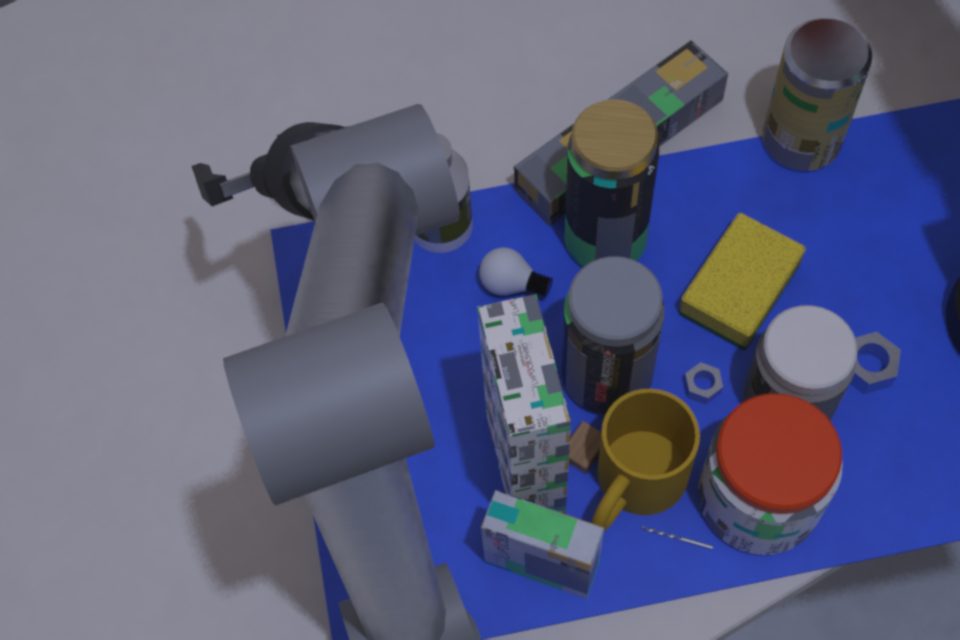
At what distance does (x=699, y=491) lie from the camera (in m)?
0.999

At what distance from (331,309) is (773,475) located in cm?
41.0

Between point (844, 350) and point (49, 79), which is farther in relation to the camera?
point (49, 79)

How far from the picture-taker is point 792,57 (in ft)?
3.390

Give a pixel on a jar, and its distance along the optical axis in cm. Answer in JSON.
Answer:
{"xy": [610, 181], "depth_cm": 97.5}

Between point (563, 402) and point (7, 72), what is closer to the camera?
point (563, 402)

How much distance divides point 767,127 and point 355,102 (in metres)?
0.348

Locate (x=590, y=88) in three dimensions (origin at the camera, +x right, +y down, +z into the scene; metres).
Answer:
(0.095, -0.199, 1.179)

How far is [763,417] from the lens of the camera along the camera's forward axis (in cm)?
92.9

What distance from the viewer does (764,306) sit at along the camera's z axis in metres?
1.046

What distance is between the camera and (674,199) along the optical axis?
1.124m

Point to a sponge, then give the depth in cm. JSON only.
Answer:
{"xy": [741, 281], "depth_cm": 105.6}

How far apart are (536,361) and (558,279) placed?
24.5 centimetres

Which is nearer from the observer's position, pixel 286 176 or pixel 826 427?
pixel 286 176

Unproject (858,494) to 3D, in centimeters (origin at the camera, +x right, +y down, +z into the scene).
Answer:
(27.7, 12.8, 100.7)

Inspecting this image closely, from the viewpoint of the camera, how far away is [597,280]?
942 millimetres

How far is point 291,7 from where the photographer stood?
4.037 ft

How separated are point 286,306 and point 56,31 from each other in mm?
360

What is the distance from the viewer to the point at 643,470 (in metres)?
1.017
